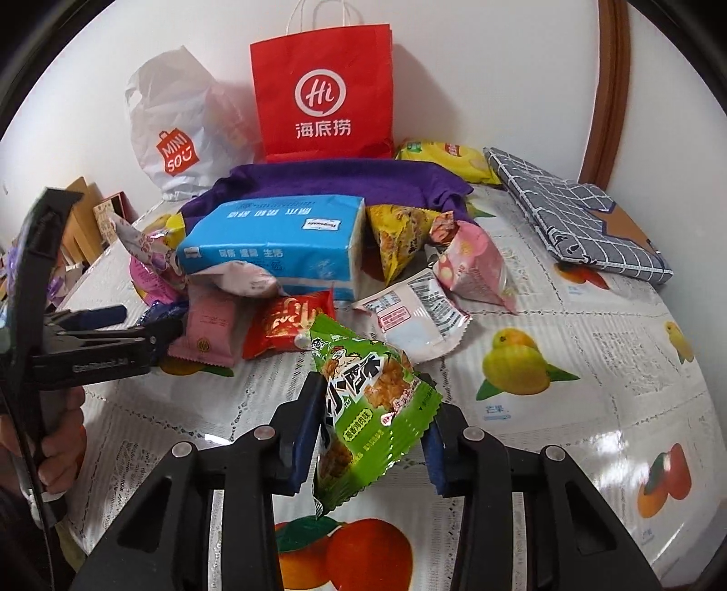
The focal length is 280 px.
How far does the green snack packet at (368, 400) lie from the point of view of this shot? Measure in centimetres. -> 8.9 cm.
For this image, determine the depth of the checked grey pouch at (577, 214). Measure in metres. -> 0.326 m or so.
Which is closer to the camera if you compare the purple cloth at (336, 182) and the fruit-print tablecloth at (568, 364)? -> The fruit-print tablecloth, by the look of it.
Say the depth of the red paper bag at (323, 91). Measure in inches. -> Estimated at 13.2 in.
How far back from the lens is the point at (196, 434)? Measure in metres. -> Roughly 0.136 m from the viewpoint.
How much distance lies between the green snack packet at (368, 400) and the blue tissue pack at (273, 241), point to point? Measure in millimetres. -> approx 143 mm
